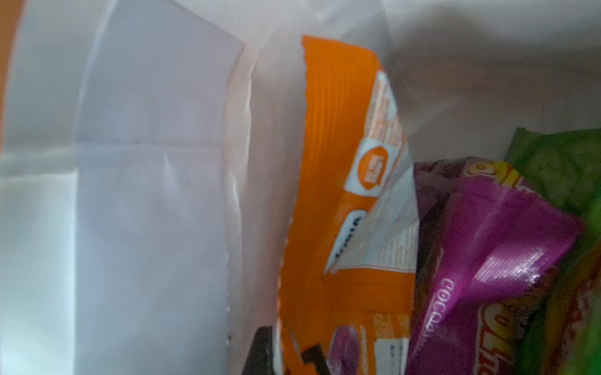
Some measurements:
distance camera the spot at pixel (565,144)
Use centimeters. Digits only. 15.1
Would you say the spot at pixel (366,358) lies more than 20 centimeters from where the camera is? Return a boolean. False
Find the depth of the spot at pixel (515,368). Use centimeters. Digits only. 14.1
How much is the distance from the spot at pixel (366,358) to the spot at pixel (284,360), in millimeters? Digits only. 53
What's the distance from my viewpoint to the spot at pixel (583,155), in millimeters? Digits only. 149
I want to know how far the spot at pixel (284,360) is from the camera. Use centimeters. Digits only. 7.6
